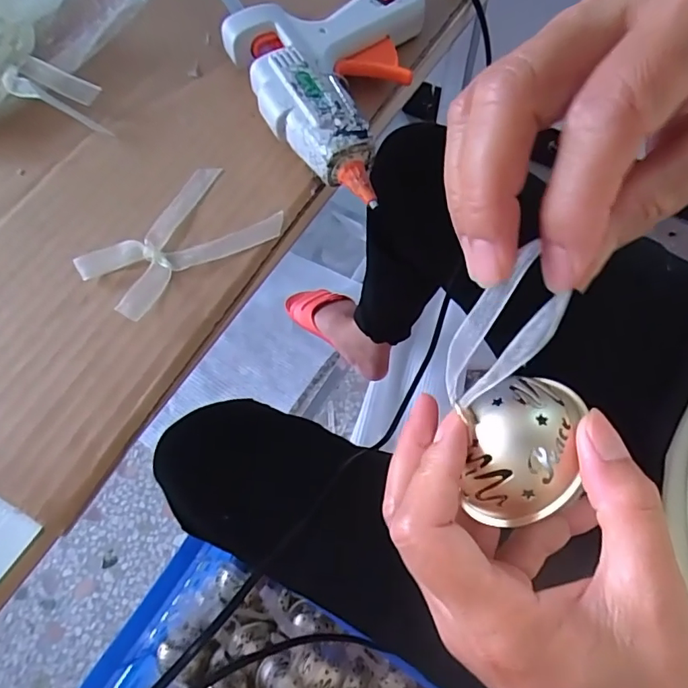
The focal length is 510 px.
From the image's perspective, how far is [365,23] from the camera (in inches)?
10.49

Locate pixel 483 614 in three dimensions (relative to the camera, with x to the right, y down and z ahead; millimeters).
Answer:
(43, 83, 155)

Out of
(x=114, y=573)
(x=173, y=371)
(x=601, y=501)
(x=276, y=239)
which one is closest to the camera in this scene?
(x=601, y=501)

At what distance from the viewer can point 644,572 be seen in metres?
0.154

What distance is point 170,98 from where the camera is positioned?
0.894 ft

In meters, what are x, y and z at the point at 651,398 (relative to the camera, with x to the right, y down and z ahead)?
(0.277, 0.049, 0.456)

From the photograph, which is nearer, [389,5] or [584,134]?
[584,134]

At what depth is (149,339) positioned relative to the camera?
0.215 meters

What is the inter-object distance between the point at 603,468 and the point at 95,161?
0.262 metres

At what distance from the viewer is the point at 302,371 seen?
3.338 feet

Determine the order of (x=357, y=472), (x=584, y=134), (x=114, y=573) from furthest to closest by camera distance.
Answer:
(x=114, y=573), (x=357, y=472), (x=584, y=134)

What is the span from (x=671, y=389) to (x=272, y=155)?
40.2cm

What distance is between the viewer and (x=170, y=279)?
225 mm

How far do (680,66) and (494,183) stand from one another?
50mm

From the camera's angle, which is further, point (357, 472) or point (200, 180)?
point (357, 472)

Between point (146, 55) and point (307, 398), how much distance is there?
77.3 cm

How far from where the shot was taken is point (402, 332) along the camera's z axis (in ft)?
2.427

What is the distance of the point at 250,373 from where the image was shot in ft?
3.337

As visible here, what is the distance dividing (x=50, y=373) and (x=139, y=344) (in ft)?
0.126

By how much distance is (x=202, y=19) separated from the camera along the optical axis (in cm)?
28.7

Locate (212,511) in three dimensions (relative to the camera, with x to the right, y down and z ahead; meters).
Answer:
(-0.102, 0.130, 0.392)

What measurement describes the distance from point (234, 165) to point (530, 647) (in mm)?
237

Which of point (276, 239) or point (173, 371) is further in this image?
point (276, 239)
